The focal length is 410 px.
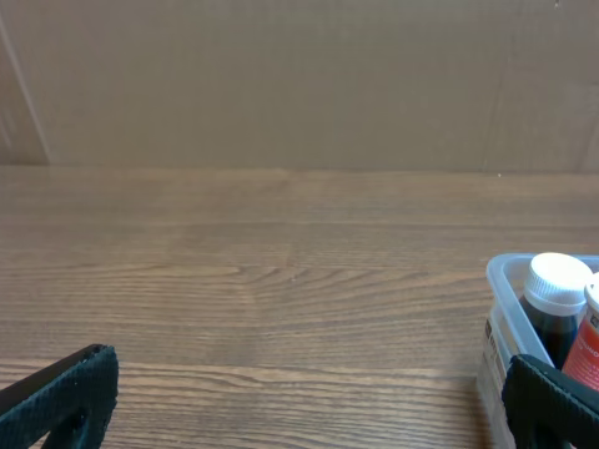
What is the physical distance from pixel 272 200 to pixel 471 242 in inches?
9.72

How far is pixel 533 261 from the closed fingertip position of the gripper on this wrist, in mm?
175

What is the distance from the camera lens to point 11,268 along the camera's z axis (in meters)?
0.408

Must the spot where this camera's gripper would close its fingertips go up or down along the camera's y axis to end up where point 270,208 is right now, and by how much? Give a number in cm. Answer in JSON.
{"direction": "up", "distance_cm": 5.3}

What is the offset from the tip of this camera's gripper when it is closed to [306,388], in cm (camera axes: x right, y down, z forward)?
(0.3, 8.1, 18.7)

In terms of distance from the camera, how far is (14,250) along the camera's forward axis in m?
0.438

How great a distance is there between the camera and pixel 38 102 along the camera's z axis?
59.4cm

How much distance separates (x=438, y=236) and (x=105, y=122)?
49.5 cm

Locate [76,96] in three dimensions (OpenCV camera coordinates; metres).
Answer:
(-0.318, -0.183, 0.585)

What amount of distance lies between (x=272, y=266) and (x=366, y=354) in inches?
5.50

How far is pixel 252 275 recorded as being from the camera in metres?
0.394

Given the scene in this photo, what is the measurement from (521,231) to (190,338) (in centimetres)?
37.6

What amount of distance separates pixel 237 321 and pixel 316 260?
0.363 ft

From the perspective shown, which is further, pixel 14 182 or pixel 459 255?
pixel 14 182

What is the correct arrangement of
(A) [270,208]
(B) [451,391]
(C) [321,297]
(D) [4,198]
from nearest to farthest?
(B) [451,391] < (C) [321,297] < (A) [270,208] < (D) [4,198]

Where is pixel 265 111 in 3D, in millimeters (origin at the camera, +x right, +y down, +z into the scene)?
(-48, -161, 579)

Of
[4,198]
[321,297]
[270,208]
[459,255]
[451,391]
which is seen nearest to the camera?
[451,391]

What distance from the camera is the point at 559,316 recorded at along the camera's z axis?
0.208 metres

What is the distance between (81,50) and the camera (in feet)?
1.808

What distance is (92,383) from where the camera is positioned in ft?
0.284

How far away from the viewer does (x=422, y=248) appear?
0.431 meters

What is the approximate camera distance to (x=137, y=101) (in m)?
0.583

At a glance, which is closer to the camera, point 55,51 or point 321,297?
point 321,297

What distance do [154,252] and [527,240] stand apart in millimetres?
407

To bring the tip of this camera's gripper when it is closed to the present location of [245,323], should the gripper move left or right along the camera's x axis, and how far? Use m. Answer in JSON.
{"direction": "left", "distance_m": 0.046}

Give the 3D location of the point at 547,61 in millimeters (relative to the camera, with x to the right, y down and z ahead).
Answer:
(326, -214, 521)

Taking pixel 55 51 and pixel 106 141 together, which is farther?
pixel 106 141
